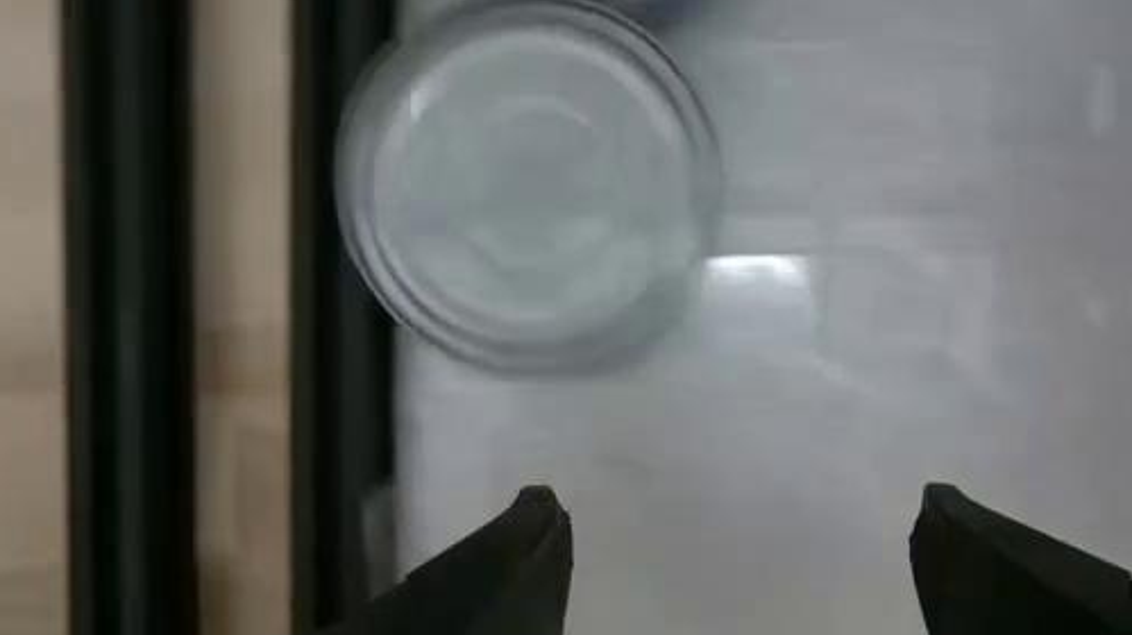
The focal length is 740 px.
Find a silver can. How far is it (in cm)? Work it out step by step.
Location: (531, 175)
Endpoints: (334, 183), (720, 183)
Size in the image = 720 − 334 = 386 px
Actual size ≈ 10.1 cm
Depth = focal length × actual size ÷ size in the image = 740 × 10.1 ÷ 386 = 19.4 cm
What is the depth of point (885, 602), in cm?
20.2
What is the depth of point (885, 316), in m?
0.199
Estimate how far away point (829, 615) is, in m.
0.202
